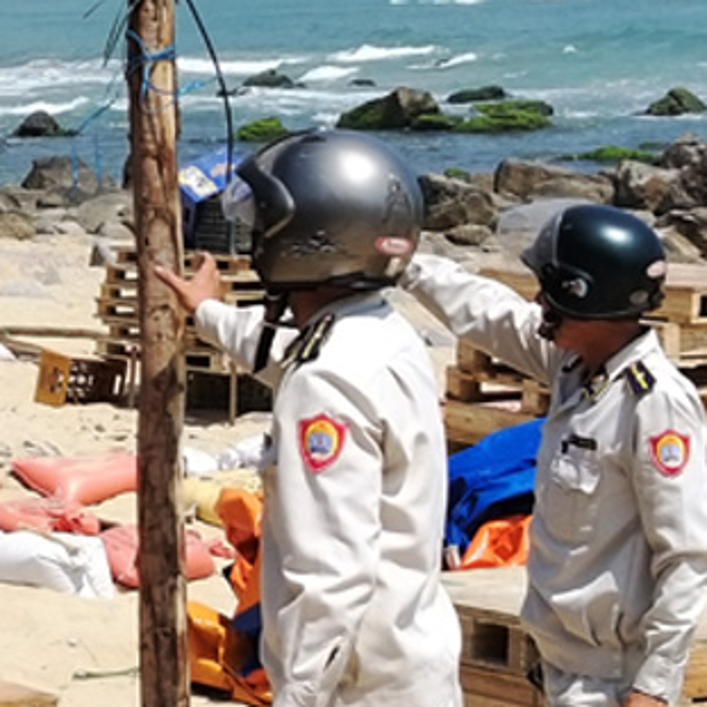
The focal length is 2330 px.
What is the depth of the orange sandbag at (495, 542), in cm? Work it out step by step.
Edges: (461, 555), (528, 555)
True size: about 26.4 cm
Size in the image = 528 - 461 = 67 px
Depth = focal length * true size / size in the image = 2330 * 26.4 / 67 = 918.1 cm
